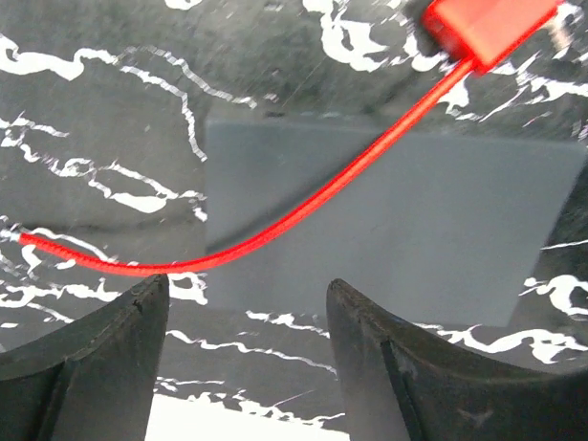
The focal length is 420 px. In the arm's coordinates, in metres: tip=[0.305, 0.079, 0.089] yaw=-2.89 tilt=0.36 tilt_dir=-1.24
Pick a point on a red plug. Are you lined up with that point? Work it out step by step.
Red plug: at (490, 24)
Where the gripper would land: (250, 220)
Error right in the picture ≈ 0.085 m
Error up in the picture ≈ 0.082 m
Picture right, in the arm's axes = (cos(yaw), sin(yaw)) = (cos(-2.89), sin(-2.89)) = (-0.969, -0.249)
Picture up, in the arm's axes = (-sin(yaw), cos(yaw)) = (0.249, -0.969)
Move = error right · picture right + error up · picture up = 0.085 · (-0.969, -0.249) + 0.082 · (0.249, -0.969) = (-0.062, -0.101) m
New position = tip + move = (0.305, 0.079) + (-0.062, -0.101) = (0.243, -0.022) m
Distance to move = √((-0.062)² + (-0.101)²) = 0.119 m
Lined up (within 0.02 m)? 0.119 ≥ 0.02, so no
